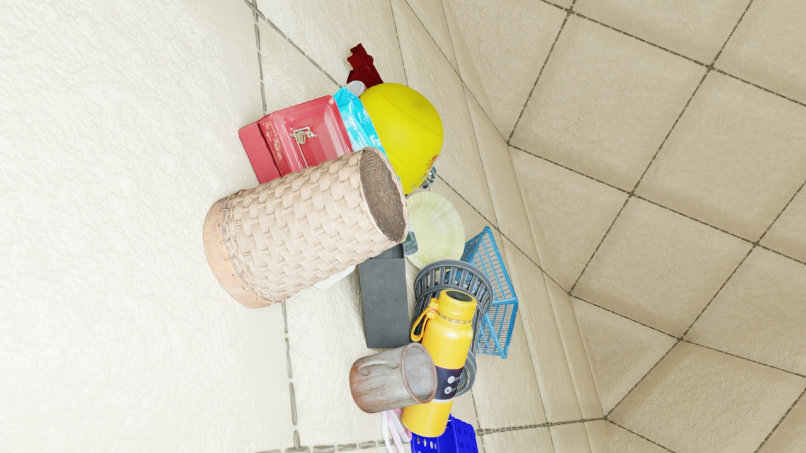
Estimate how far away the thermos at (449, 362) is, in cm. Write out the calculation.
Edge pixels: (453, 289), (416, 435)
Real size across the line of sight ≈ 24.2 cm
Size in pixels = √((453 − 416)² + (435 − 289)²) = 151 px
Focal length ≈ 580 px
Distance = focal length × real size / size in pixels = 580 × 24.2 / 151 = 93.0 cm
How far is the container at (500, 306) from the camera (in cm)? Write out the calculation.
Edge pixels: (484, 227), (506, 357)
Real size across the line of sight ≈ 35.0 cm
Size in pixels = √((506 − 484)² + (357 − 227)²) = 132 px
Distance = focal length × real size / size in pixels = 580 × 35.0 / 132 = 153.8 cm
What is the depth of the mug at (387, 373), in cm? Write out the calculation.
Edge pixels: (349, 386), (435, 369)
Real size across the line of sight ≈ 13.2 cm
Size in pixels = √((435 − 349)² + (386 − 369)²) = 88 px
Distance = focal length × real size / size in pixels = 580 × 13.2 / 88 = 87.0 cm
